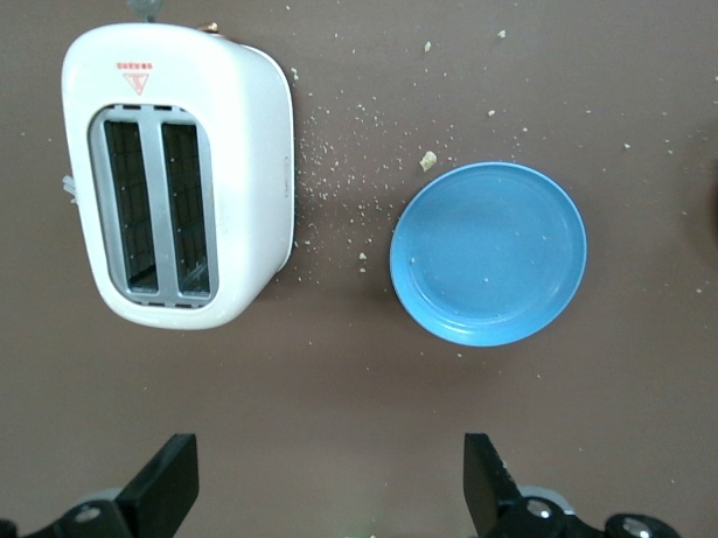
dist the surface at (5, 141) to the surface at (531, 42)?
A: 33.2in
B: 21.5in
Answer: B
How far back from the lens is the surface at (485, 439)?
A: 12.1in
B: 8.2in
C: 5.5in
D: 3.7in
Answer: C
Of the surface at (251, 383) and the surface at (531, 42), which sits deeper in the scene?
A: the surface at (531, 42)
B: the surface at (251, 383)
Answer: B
Can you tell how far the surface at (667, 406) is from the camera?
A: 20.8in
B: 14.5in
Answer: A
depth from camera for the surface at (528, 274)
A: 7.9in
B: 18.9in
C: 12.3in
D: 5.1in
Answer: B
Would you say the surface at (5, 141) sits under 7.6in away from the camera?
A: No
B: Yes
Answer: A
